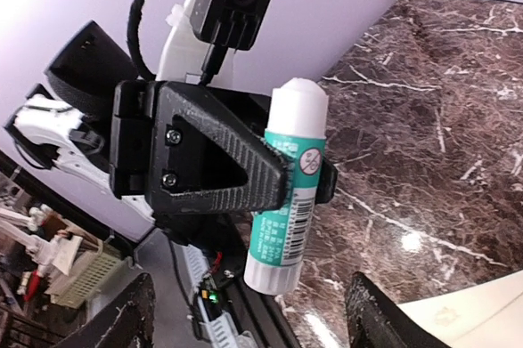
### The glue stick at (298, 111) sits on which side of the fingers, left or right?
Right

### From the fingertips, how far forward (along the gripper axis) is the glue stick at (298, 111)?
Around 1.4 inches

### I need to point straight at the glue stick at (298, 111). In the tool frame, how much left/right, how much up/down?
Right: 0.6 inches and up: 1.9 inches

